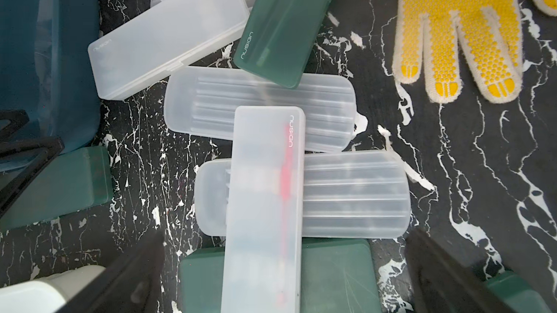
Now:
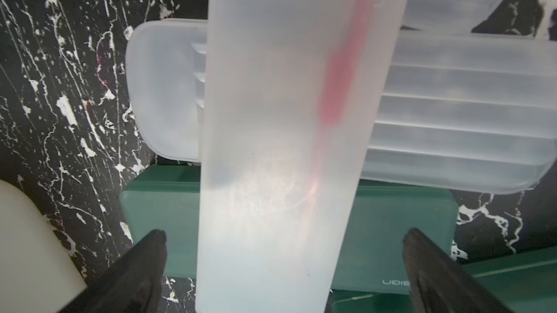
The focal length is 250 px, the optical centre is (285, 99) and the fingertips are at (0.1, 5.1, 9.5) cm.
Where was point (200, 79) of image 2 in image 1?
[228, 186]
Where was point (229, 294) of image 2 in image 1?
out of view
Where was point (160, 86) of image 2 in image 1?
[208, 194]
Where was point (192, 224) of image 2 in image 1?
[220, 282]
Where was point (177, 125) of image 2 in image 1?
[215, 217]
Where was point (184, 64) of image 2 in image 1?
[221, 181]
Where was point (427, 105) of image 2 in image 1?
[347, 188]
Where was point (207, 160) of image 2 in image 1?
[228, 237]
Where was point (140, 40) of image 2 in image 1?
[201, 171]
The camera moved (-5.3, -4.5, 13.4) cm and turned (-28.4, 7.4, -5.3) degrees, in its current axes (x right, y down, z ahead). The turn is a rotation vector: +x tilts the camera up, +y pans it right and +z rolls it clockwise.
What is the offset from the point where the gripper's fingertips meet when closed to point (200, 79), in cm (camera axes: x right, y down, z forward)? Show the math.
In image 1: (228, 186)
Lens distortion: small, but non-square pixels can throw off triangulation
Depth by eye ≈ 13.4 cm
Right of the camera = (x - centre x) × depth / focal length = (200 - 285) × 13.4 / 250 = -4.6 cm
Down from the camera = (y - centre y) × depth / focal length = (79 - 99) × 13.4 / 250 = -1.1 cm
From the fingertips = (right, down, depth) - fingertips = (-4.6, -1.1, 13.4) - (0.1, 5.1, 9.5) = (-4.7, -6.2, 3.9) cm
Would closing now pinch that exact spot? no
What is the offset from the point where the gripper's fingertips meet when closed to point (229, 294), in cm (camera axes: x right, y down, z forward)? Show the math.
In image 1: out of view, so can't triangulate
Depth by eye ≈ 14.4 cm
Right of the camera ≈ -3.2 cm
Down from the camera ≈ 10.5 cm
From the fingertips = (right, down, depth) - fingertips = (-3.2, 10.5, 14.4) - (0.1, 5.1, 9.5) = (-3.3, 5.4, 4.9) cm
Would closing now pinch that exact spot? no
